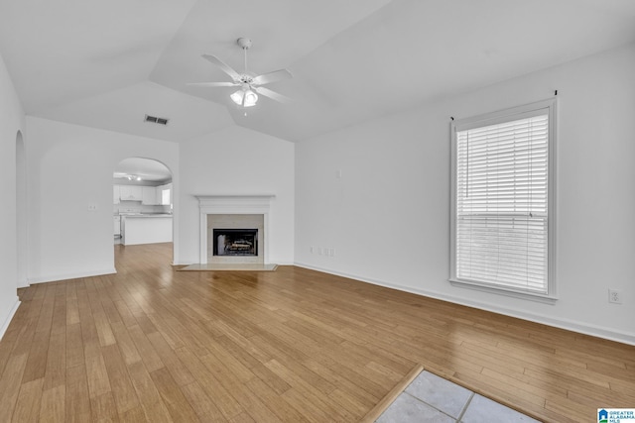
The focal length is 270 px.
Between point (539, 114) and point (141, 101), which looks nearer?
point (539, 114)

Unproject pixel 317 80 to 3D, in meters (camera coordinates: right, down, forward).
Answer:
(-0.01, -1.75, 3.63)

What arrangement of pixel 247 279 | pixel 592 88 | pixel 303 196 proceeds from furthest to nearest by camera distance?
pixel 303 196 → pixel 247 279 → pixel 592 88

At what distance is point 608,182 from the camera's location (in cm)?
240

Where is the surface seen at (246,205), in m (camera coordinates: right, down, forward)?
(-1.43, -0.12, 5.49)

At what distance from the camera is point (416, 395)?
66.1 inches

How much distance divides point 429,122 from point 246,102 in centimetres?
229

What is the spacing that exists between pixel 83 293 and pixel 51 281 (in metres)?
1.10

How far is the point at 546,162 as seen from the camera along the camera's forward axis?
2.68 metres

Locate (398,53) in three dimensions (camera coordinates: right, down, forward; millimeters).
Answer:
(866, -1689, 2914)

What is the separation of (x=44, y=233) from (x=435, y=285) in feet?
18.9

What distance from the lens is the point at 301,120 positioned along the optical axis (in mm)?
4645

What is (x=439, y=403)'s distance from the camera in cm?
161

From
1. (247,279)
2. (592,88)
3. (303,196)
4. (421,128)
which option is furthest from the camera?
(303,196)

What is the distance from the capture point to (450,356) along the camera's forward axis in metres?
2.12

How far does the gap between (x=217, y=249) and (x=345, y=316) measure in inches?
142

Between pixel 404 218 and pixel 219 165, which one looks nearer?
pixel 404 218

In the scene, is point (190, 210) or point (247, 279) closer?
point (247, 279)

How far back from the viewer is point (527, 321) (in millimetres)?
2756

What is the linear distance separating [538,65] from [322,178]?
3191mm

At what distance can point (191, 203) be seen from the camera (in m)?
5.48

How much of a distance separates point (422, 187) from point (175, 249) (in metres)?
4.73

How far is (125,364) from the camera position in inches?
77.6
